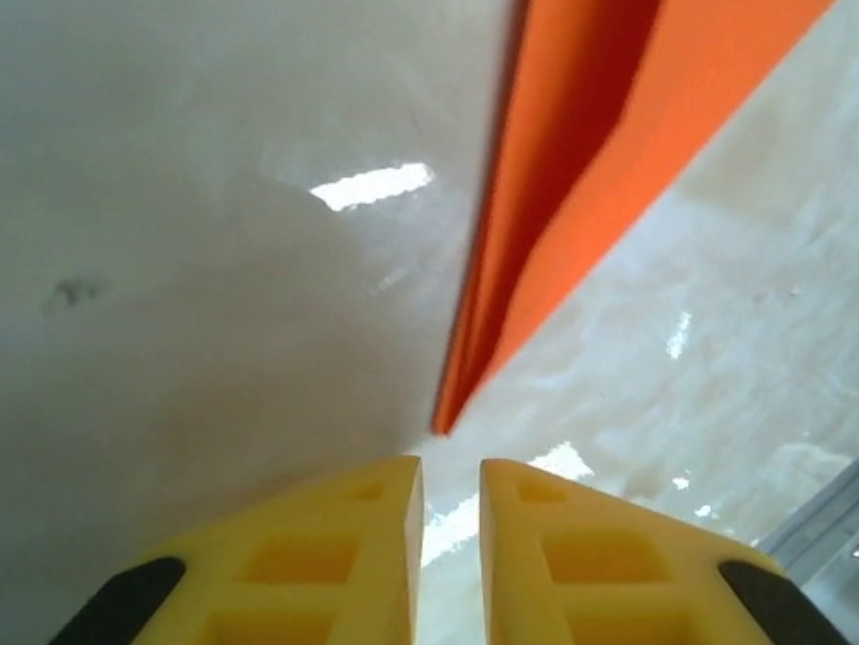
Based on the hand-eye camera, up or down to aim at the paper @ (649, 45)? -> Up
Please report the distance between the lens and the paper @ (649, 45). -> About 9.3 centimeters
The paper @ (649, 45): left or right of the hand? -> Right
